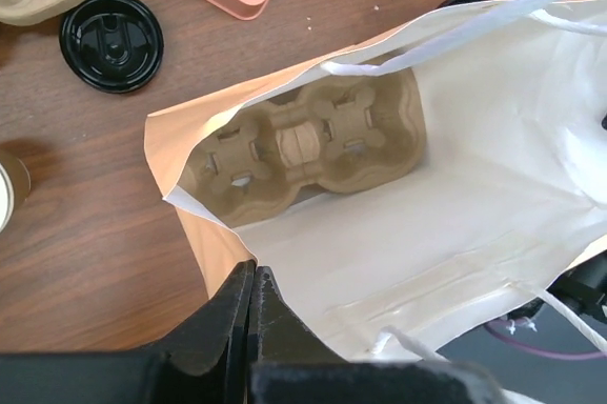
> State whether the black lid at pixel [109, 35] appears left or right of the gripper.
Left.
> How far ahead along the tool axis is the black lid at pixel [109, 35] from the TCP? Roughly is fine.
0.29 meters.
